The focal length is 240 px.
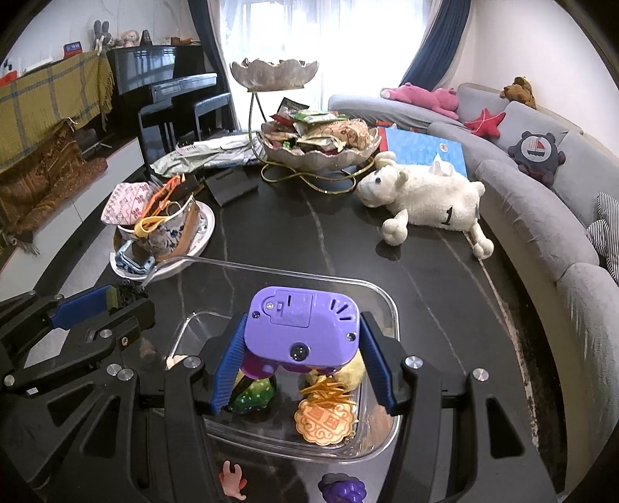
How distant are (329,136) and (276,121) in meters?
0.172

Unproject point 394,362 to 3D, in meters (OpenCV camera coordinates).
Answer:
(0.033, 0.040, 0.074)

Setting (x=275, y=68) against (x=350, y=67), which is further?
(x=350, y=67)

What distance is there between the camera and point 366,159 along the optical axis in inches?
18.02

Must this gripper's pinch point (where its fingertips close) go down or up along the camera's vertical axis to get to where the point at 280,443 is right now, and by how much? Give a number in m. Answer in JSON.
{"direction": "down", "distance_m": 0.148}

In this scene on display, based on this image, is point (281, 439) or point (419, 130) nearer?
point (281, 439)

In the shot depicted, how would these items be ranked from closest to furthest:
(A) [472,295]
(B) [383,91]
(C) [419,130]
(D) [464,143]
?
(A) [472,295] < (D) [464,143] < (C) [419,130] < (B) [383,91]

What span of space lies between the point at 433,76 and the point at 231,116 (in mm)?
2225

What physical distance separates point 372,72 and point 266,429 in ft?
9.083

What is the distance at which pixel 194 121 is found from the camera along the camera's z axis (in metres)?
1.560

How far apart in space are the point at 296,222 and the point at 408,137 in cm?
36.6

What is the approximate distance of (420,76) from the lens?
1739 millimetres

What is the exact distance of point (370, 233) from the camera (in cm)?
40.3

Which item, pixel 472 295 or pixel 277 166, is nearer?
pixel 472 295

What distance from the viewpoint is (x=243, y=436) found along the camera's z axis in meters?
0.176

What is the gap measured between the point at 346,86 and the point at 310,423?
2.683 metres

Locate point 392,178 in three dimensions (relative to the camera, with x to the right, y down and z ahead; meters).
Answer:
(0.160, -0.132, 0.393)

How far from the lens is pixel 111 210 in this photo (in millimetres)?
292

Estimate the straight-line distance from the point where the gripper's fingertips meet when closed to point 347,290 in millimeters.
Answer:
87

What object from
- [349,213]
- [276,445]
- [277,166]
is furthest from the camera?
[277,166]

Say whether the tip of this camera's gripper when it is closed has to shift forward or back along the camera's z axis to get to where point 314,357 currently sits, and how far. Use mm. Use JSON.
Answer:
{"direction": "back", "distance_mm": 30}

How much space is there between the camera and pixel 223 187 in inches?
18.39

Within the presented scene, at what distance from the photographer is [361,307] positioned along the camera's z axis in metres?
0.214

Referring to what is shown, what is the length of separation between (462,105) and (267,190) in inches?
89.36

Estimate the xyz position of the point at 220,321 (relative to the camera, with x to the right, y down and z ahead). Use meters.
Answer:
(-0.102, 0.086, 0.274)

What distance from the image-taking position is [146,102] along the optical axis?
104.8 centimetres

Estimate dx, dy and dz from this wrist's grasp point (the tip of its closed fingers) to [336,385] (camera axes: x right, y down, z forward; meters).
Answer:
(0.028, 0.077, 0.050)
